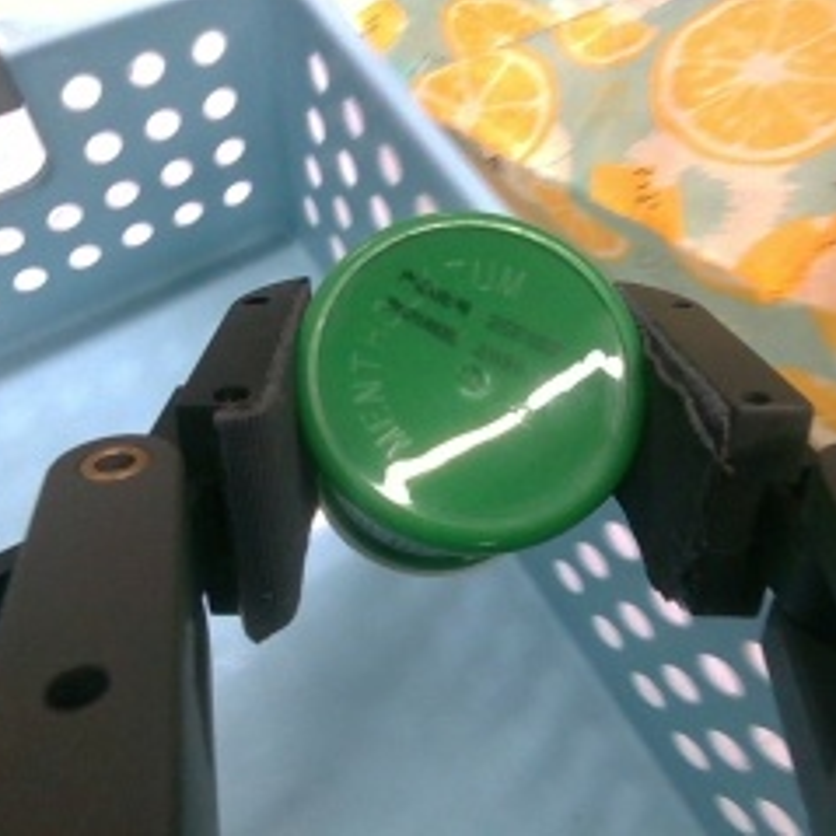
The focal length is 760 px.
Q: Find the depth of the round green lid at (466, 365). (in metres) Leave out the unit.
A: 0.083
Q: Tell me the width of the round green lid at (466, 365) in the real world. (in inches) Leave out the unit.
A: 1.5
